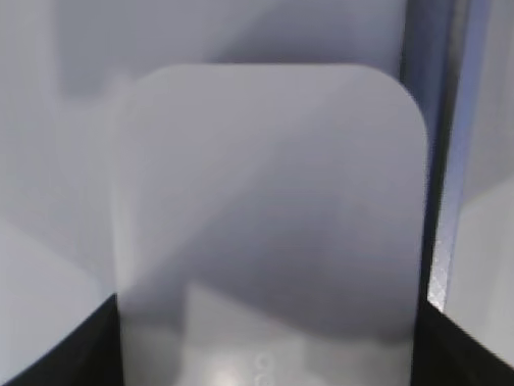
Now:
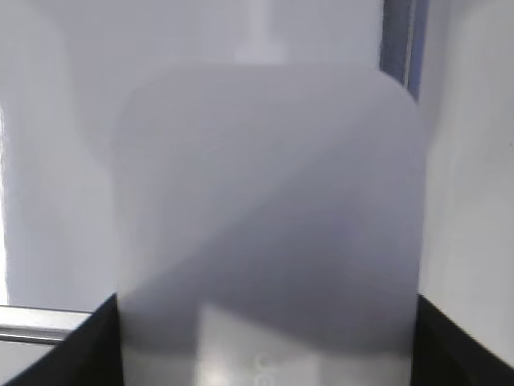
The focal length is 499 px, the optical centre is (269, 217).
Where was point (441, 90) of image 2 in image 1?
[497, 120]
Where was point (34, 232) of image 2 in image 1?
out of view
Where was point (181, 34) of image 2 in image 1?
[41, 32]
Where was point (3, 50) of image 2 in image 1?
out of view
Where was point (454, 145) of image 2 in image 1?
out of view
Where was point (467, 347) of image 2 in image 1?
on the gripper
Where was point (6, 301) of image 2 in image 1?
out of view
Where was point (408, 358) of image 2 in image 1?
on the gripper
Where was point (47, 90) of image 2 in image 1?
out of view
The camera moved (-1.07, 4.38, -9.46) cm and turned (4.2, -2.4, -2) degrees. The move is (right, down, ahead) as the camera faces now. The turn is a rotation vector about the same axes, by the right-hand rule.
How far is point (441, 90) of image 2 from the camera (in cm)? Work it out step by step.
In image 1: (497, 120)
Lens distortion: small
With the camera's turn undone = (497, 120) rotated by (-4.2, 2.4, 2) degrees = (523, 164)
Parallax in x = 523 - 441 = 82 px
Pixels from centre = 523 - 269 = 254 px
Depth = (focal length · move right - pixels from centre · move ahead) / parallax = (499 · (-1.07) - 254 · (-9.46)) / 82 = (-533.93 - (-2402.84)) / 82 = 1868.91 / 82 = 22.8 cm
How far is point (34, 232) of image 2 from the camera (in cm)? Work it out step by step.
In image 1: out of view, so can't triangulate
Depth by eye ≈ 25.5 cm
